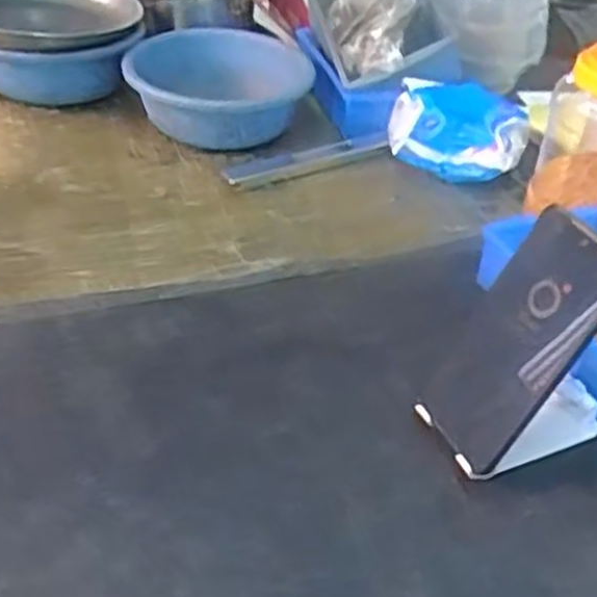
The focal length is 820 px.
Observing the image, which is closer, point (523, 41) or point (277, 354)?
point (277, 354)

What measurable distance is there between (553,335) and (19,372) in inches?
14.75

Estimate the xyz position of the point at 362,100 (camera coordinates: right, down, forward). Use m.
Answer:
(0.071, -0.220, 0.911)

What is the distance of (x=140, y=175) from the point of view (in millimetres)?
847

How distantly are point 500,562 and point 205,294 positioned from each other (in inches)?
12.90

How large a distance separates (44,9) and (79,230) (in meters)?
0.46

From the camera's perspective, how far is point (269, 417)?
572mm

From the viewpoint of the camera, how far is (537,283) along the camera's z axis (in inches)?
20.00

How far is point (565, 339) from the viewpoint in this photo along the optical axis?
0.49 meters

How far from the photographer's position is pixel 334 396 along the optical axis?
23.24 inches

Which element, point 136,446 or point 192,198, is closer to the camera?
point 136,446

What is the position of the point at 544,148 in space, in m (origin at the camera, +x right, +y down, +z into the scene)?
(0.244, -0.149, 0.803)

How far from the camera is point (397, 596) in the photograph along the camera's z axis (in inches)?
17.91

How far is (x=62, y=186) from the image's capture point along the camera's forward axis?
82.4cm

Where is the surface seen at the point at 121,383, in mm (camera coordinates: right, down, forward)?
(-125, 60, 589)

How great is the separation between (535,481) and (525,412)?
6.8 cm

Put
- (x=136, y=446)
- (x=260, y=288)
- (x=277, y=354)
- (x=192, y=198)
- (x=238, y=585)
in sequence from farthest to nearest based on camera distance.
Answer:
(x=192, y=198), (x=260, y=288), (x=277, y=354), (x=136, y=446), (x=238, y=585)

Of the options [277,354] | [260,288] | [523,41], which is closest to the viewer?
[277,354]

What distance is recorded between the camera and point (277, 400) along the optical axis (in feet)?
1.92

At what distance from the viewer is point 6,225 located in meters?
0.76

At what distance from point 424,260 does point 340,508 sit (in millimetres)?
306

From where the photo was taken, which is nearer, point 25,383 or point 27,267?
point 25,383

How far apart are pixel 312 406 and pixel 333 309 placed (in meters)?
0.11
